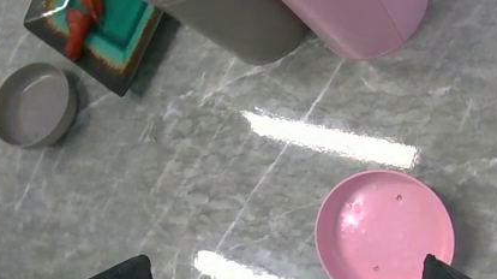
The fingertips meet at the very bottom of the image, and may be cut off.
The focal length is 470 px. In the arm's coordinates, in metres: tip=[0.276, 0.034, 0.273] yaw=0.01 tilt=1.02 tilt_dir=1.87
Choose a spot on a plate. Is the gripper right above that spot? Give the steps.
Plate: at (381, 220)
Going straight down, the gripper lands at: (436, 253)
Gap right in the picture ≈ -0.043 m
Gap up in the picture ≈ 0.027 m
Picture right, in the arm's axes = (cos(yaw), sin(yaw)) = (cos(0.01), sin(0.01)) = (1.000, 0.010)
Picture up, in the arm's axes = (-sin(yaw), cos(yaw)) = (-0.010, 1.000)
Move = gap right × picture right + gap up × picture up = -0.043 × (1.000, 0.010) + 0.027 × (-0.010, 1.000) = (-0.043, 0.027) m
New position = tip + move = (0.276, 0.034) + (-0.043, 0.027) = (0.233, 0.061) m
Distance to move = √((-0.043)² + 0.027²) = 0.051 m
Lined up (within 0.02 m)? 0.051 ≥ 0.02, so no
